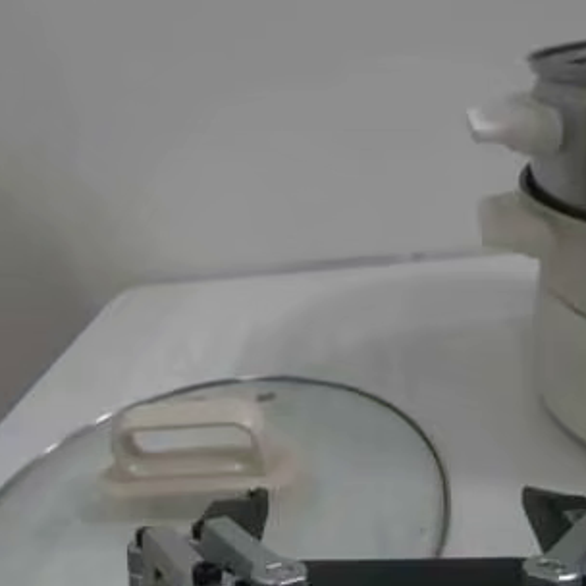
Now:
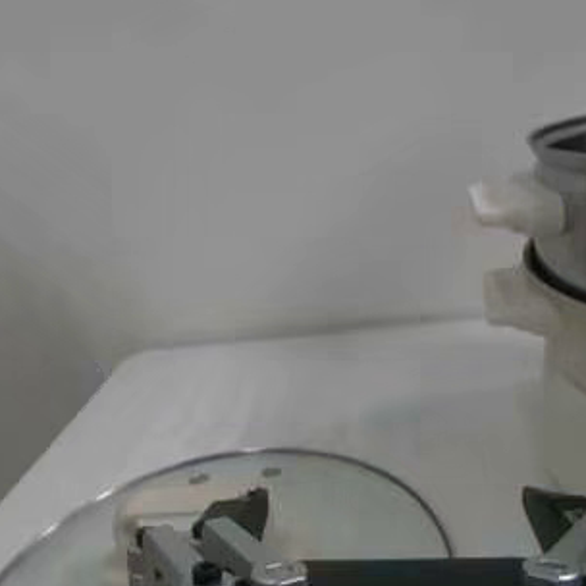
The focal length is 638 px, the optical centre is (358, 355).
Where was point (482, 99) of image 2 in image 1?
[482, 26]
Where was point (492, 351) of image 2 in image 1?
[486, 286]
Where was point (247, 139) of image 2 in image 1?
[241, 67]
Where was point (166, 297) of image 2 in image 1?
[159, 232]
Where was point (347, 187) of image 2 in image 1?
[343, 119]
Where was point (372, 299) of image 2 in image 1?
[367, 235]
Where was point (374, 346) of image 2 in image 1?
[369, 281]
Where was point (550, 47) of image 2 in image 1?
out of view
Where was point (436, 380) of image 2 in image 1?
[430, 313]
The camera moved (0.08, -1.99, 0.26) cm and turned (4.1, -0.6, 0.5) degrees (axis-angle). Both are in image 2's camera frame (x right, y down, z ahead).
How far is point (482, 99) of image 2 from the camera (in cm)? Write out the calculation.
Match in image 1: (482, 26)
Lens distortion: small
Corrected for the turn = (482, 26) rotated by (-4.1, 0.6, -0.5) degrees = (482, 80)
Shift in y = 80 − 99 = -19 px
Pixels from centre = 80 − 355 = -275 px
Depth = (focal length × move down − pixels from centre × move ahead) ÷ shift = (638 × (-1.99) − (-275) × 0.26) ÷ (-19) = (-1269.62 − (-71.5)) ÷ (-19) = -1198.12 ÷ (-19) = 63.1 cm
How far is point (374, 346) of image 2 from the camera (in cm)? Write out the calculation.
Match in image 1: (369, 281)
Lens distortion: small
Corrected for the turn = (369, 281) rotated by (-4.1, 0.6, -0.5) degrees = (375, 327)
Shift in y = 327 − 346 = -19 px
Pixels from centre = 327 − 355 = -28 px
Depth = (focal length × move down − pixels from centre × move ahead) ÷ shift = (638 × (-1.99) − (-28) × 0.26) ÷ (-19) = (-1269.62 − (-7.28)) ÷ (-19) = -1262.34 ÷ (-19) = 66.4 cm
